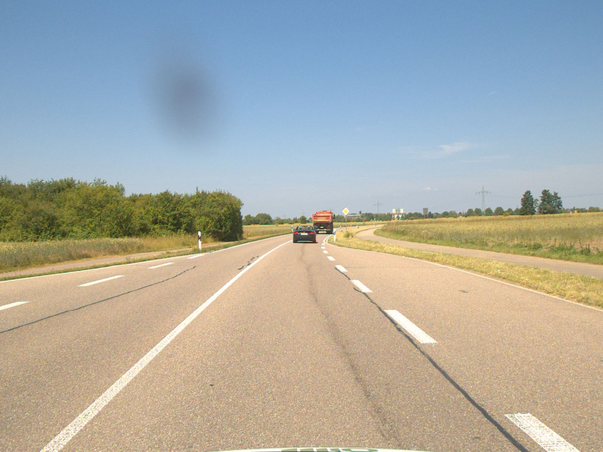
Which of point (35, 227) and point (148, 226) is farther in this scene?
point (148, 226)

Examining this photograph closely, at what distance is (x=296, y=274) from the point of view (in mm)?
18375

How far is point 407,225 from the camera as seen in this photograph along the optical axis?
6710 centimetres

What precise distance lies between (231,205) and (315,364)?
67.8 metres

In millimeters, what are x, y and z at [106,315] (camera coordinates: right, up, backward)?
(-3233, -1413, -10066)

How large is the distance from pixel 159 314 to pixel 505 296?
24.0ft

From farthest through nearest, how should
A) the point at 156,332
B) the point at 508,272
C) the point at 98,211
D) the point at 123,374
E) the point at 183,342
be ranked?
1. the point at 98,211
2. the point at 508,272
3. the point at 156,332
4. the point at 183,342
5. the point at 123,374

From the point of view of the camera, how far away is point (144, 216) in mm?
59076

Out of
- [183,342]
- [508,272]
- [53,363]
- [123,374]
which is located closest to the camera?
[123,374]

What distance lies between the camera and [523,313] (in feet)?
34.7

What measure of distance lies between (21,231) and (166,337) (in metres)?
48.0

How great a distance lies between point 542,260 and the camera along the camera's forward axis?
2411 cm

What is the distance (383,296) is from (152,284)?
5752mm

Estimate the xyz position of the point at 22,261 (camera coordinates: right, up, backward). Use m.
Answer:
(-14.32, -1.75, -31.15)

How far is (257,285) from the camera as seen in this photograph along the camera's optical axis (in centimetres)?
1506

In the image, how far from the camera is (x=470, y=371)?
642cm

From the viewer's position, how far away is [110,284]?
1516 cm

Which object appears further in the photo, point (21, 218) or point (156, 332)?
point (21, 218)

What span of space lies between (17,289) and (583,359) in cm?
1186

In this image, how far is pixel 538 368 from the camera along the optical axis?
6595 mm

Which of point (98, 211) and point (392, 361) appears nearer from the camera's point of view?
point (392, 361)

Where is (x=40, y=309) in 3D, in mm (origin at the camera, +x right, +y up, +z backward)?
(-4611, -1408, -10734)

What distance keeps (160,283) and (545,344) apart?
391 inches
